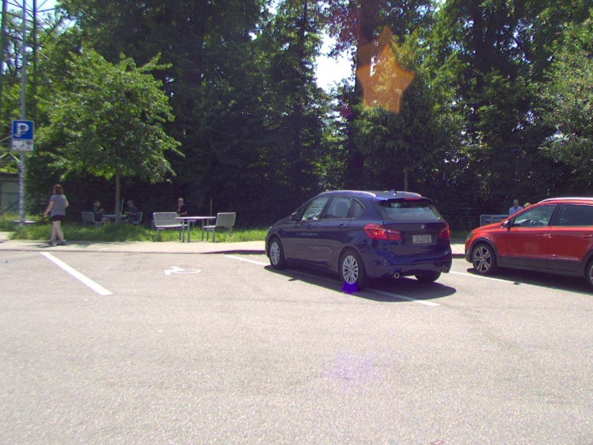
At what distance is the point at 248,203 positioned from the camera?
29202 mm

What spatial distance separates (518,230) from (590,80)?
10996mm

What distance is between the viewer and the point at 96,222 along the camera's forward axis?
2334 cm

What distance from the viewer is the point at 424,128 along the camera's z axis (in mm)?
17186

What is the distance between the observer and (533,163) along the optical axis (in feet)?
74.9

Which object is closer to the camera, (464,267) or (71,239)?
(464,267)

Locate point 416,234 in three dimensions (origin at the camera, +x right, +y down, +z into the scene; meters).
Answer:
(1.88, 0.18, 8.24)

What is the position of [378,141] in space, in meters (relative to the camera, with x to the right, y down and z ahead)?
(2.84, -2.69, 18.09)

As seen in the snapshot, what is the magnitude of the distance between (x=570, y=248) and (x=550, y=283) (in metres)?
0.73

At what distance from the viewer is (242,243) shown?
1522 cm

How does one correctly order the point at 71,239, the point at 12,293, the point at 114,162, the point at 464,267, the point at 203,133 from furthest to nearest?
the point at 203,133
the point at 114,162
the point at 71,239
the point at 464,267
the point at 12,293

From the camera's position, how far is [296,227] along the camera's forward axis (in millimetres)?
10101

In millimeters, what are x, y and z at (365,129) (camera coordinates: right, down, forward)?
(2356, -3038, 17789)

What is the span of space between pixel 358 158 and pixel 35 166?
18315mm

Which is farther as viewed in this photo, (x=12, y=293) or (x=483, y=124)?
(x=483, y=124)

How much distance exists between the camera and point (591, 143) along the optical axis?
1716cm

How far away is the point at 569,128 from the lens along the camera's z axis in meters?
21.4

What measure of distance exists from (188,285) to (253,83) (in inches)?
830

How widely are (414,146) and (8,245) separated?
1240cm

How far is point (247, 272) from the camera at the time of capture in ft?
33.4

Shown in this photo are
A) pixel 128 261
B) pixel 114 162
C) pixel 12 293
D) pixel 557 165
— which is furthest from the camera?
pixel 557 165

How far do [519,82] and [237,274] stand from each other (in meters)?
19.0

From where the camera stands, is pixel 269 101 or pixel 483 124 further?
pixel 269 101
